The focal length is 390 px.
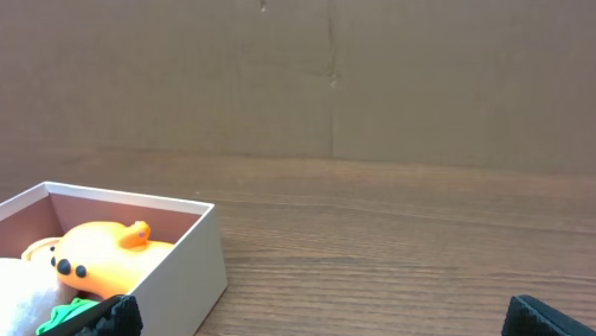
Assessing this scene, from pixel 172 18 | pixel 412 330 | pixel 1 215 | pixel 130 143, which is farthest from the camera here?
pixel 130 143

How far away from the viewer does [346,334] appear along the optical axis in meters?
0.314

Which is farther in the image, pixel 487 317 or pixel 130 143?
pixel 130 143

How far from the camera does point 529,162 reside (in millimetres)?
568

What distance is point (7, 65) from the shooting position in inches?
27.60

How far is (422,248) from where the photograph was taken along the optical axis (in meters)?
0.412

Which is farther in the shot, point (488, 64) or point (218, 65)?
point (218, 65)

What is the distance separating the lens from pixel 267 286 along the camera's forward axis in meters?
0.370

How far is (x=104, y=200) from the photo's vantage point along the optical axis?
37.2 centimetres

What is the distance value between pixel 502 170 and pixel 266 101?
0.385m

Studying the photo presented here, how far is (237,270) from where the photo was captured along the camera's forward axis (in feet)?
1.301

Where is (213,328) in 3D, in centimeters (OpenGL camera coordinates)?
(-7.1, -13.6, -32.8)

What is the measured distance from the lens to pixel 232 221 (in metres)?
0.482

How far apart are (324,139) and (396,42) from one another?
0.607 ft

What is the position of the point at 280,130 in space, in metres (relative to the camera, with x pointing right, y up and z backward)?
(-0.028, 0.062, -0.638)

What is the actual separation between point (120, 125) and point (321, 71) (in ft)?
1.243

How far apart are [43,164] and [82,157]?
0.060 meters

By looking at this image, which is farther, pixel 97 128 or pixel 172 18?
pixel 97 128

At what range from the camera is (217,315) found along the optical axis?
1.120 ft

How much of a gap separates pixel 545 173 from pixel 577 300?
0.280m

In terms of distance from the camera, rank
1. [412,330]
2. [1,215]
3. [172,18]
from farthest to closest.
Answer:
[172,18] → [1,215] → [412,330]

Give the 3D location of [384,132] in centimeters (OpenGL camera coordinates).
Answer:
(13.6, 5.6, -60.1)

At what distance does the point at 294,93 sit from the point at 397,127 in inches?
6.67
